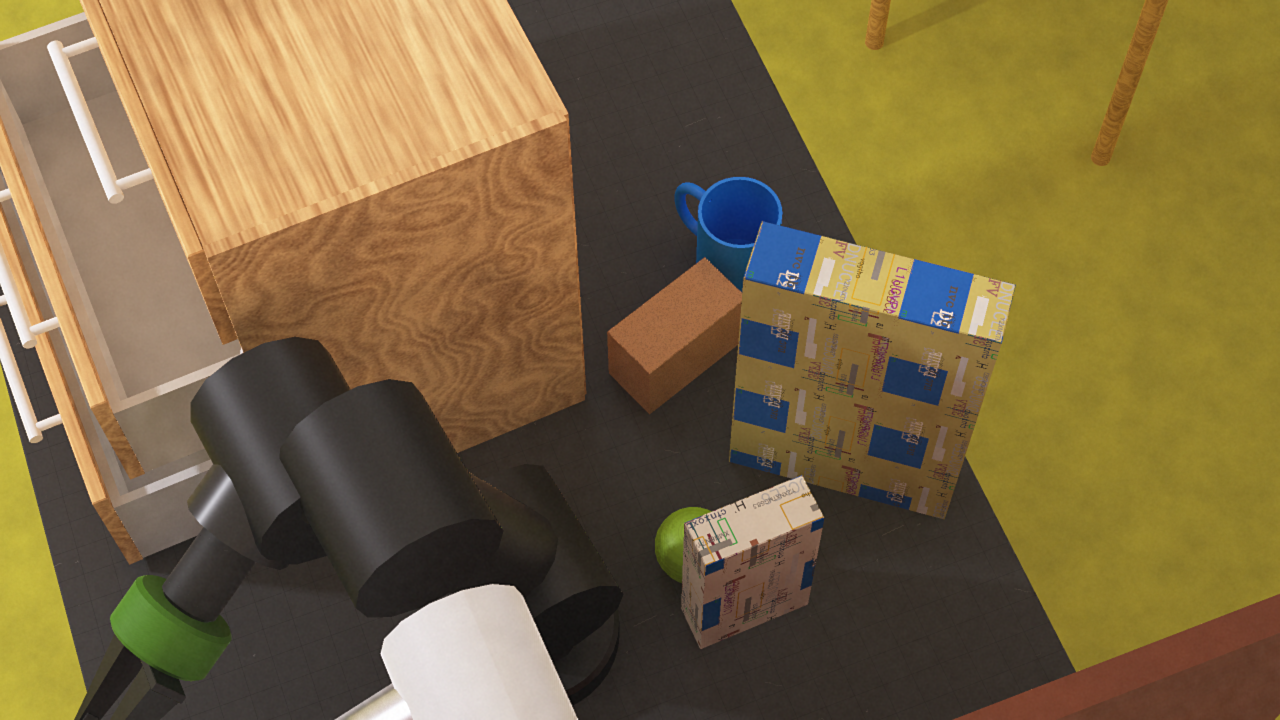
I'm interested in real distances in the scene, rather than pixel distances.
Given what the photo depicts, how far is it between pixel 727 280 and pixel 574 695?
37.9 centimetres

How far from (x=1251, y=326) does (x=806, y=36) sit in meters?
0.780

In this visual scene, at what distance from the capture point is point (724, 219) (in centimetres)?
176.6

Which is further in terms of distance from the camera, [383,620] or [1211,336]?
[1211,336]

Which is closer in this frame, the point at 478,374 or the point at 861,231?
the point at 478,374

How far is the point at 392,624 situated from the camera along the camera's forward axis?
1.628 metres

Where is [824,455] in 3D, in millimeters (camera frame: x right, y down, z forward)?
(153, 79, 1631)

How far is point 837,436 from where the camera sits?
159.4cm

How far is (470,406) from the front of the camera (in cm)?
164.1

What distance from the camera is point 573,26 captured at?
1918 mm

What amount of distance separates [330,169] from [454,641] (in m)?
0.374

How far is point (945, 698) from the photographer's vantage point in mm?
1595

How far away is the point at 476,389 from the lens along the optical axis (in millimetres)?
1621

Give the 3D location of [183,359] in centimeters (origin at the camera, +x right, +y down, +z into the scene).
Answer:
(-36.5, 0.0, 157.6)

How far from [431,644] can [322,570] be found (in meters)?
0.544

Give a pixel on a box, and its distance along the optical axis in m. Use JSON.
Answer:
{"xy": [750, 561], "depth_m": 1.489}

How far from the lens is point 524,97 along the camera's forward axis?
53.68 inches

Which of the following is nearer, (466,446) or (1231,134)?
(466,446)
